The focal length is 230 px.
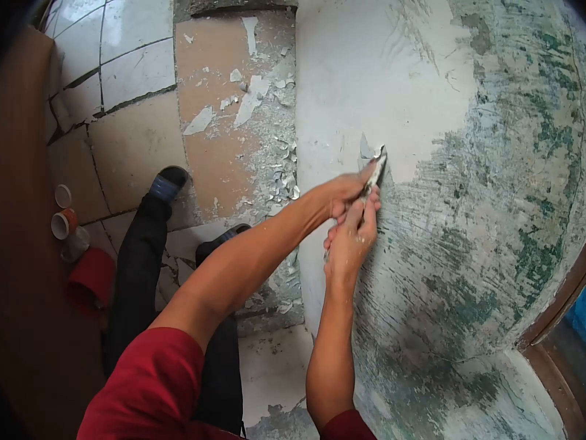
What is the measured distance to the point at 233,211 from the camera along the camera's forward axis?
0.89 meters

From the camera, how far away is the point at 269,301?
1219 millimetres

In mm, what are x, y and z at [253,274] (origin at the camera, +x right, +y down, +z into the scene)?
(-49, 66, 267)

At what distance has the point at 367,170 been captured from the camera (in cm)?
35.9

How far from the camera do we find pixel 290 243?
0.30 metres

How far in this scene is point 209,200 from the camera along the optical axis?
837 millimetres

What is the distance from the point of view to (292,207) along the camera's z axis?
30.9cm

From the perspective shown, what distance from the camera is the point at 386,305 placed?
1.386 ft

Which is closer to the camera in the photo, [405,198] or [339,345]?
[339,345]

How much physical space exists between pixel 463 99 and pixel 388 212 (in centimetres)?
23.9

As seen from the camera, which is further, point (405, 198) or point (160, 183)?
point (160, 183)

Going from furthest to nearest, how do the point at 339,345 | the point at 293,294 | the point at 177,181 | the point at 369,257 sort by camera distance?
the point at 293,294 → the point at 177,181 → the point at 369,257 → the point at 339,345

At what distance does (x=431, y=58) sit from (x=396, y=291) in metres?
0.40

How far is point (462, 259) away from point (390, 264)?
17.3cm

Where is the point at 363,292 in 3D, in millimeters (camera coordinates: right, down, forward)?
(172, 176, 513)

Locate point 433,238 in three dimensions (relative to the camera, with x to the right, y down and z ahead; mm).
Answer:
(201, 26, 278)

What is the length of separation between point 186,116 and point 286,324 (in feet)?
4.14

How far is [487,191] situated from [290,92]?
0.72 metres

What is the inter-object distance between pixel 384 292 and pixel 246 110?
69.2 cm

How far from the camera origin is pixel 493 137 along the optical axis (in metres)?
0.15

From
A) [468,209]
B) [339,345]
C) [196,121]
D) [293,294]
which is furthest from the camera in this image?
[293,294]

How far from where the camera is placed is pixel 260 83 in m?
0.67

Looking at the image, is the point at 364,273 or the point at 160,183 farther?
the point at 160,183
